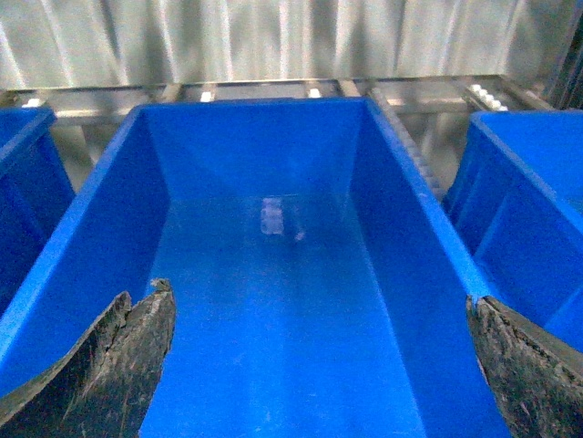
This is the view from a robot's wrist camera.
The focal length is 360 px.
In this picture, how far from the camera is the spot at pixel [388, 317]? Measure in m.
roughly 0.455 metres

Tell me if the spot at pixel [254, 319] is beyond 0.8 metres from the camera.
no

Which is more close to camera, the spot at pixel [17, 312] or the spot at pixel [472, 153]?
the spot at pixel [17, 312]

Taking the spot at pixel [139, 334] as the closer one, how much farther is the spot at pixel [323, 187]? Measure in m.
roughly 0.571 metres

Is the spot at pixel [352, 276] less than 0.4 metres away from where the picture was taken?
no

